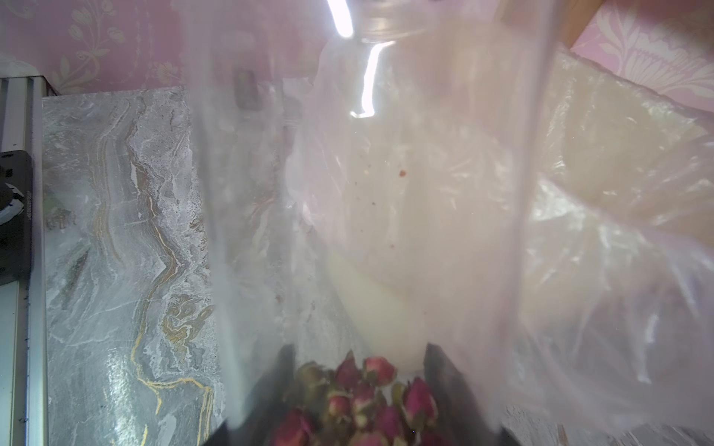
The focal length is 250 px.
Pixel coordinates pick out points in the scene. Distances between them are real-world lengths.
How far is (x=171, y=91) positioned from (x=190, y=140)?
0.159 meters

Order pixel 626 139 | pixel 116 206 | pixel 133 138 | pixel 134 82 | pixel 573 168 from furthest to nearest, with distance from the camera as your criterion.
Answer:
pixel 134 82, pixel 133 138, pixel 116 206, pixel 573 168, pixel 626 139

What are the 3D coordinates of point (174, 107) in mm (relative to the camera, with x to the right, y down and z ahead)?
(-347, -197, 475)

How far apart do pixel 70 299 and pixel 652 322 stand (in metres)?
0.429

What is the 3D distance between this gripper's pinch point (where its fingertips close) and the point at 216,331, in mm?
242

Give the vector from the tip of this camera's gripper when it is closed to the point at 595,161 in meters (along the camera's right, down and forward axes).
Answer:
(0.202, -0.096, 0.118)

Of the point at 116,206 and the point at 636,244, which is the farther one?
the point at 116,206

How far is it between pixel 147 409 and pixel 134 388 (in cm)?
2.3

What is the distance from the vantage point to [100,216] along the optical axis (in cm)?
32.0

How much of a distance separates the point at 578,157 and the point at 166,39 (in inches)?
28.22

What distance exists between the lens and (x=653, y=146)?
0.600 feet

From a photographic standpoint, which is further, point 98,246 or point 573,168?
point 98,246

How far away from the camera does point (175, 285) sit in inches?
11.41

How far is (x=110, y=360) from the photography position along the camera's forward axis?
23.8 cm

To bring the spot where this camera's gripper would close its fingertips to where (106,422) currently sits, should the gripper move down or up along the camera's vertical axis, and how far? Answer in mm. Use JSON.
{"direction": "down", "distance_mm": 112}

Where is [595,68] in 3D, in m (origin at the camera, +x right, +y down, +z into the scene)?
(0.195, -0.115, 0.204)

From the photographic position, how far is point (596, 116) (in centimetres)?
20.7

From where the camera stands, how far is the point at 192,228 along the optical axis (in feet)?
1.104

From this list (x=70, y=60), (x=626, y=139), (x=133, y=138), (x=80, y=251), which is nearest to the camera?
(x=626, y=139)

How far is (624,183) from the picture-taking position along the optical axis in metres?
0.197

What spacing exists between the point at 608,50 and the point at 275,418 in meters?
0.602

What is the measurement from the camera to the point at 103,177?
354 millimetres

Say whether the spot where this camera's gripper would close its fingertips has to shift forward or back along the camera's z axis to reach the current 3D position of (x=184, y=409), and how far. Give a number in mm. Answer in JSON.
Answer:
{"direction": "forward", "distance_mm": 134}

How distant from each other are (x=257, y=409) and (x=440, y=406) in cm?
5.7

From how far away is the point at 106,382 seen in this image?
229 millimetres

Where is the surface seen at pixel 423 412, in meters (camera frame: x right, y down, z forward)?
(0.018, 0.050, 0.069)

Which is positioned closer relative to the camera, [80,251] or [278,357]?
[278,357]
